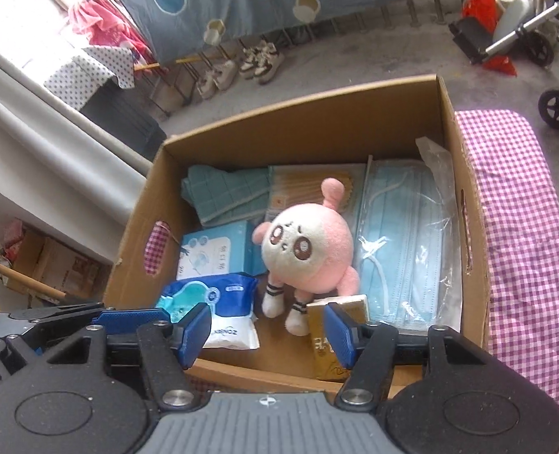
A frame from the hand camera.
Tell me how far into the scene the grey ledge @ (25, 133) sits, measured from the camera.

About 77.7 centimetres.

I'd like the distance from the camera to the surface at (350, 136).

About 33.5 centimetres.

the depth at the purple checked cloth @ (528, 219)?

About 25.2 centimetres.

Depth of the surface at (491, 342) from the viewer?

About 22.0 centimetres.

